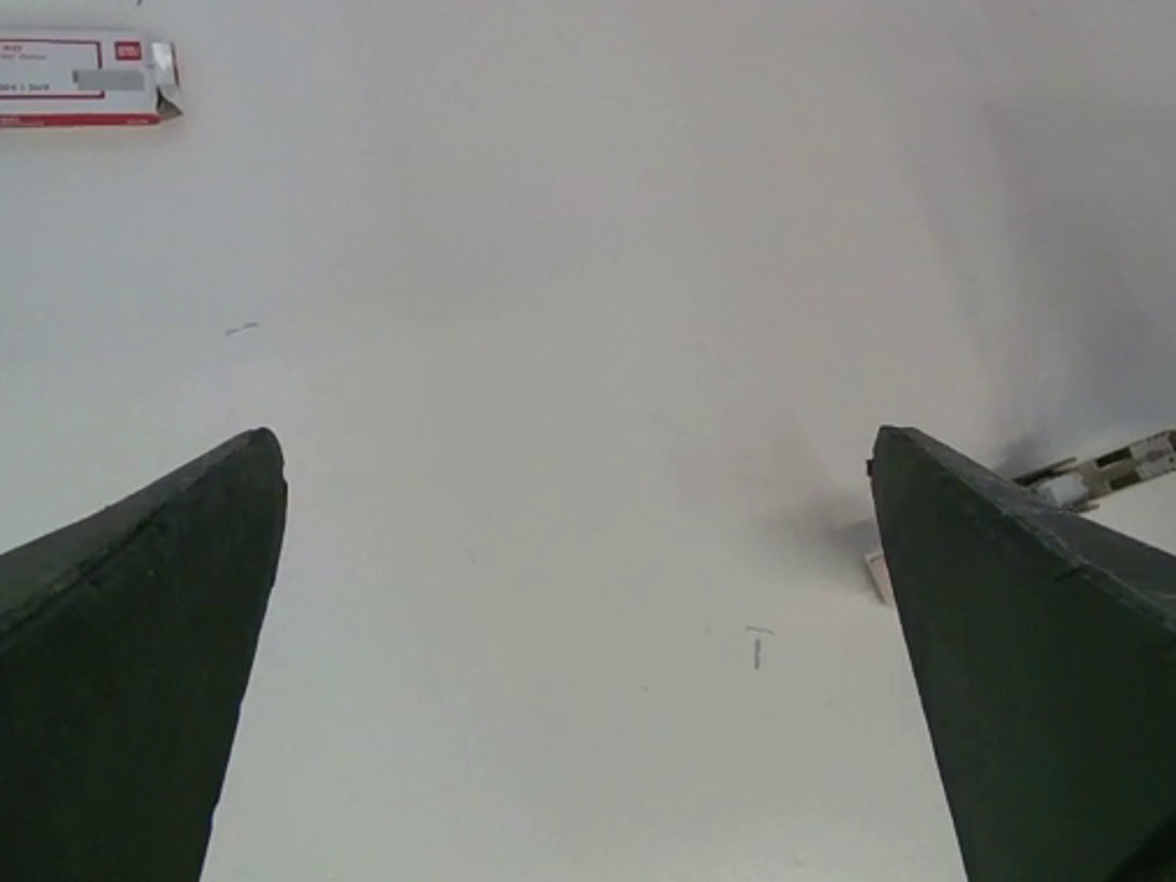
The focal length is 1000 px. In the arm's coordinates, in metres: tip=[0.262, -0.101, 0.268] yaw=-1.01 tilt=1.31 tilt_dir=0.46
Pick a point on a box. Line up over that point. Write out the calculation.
Box: pixel (54, 80)
Where the gripper would land: (357, 640)
Gap right in the image ~ -0.139 m
Gap up in the image ~ 0.207 m
Image right, in the arm's axes = (cos(yaw), sin(yaw)) = (cos(-1.01), sin(-1.01)) = (0.532, -0.847)
Image up, in the arm's axes = (-sin(yaw), cos(yaw)) = (0.847, 0.532)
Move = gap right * image right + gap up * image up = -0.139 * (0.532, -0.847) + 0.207 * (0.847, 0.532) = (0.101, 0.228) m
New position = tip + move = (0.262, -0.101) + (0.101, 0.228) = (0.363, 0.127) m
Distance to move = sqrt(0.101**2 + 0.228**2) = 0.249 m
Lined up before moving (within 0.02 m)? 0.249 >= 0.02, so no
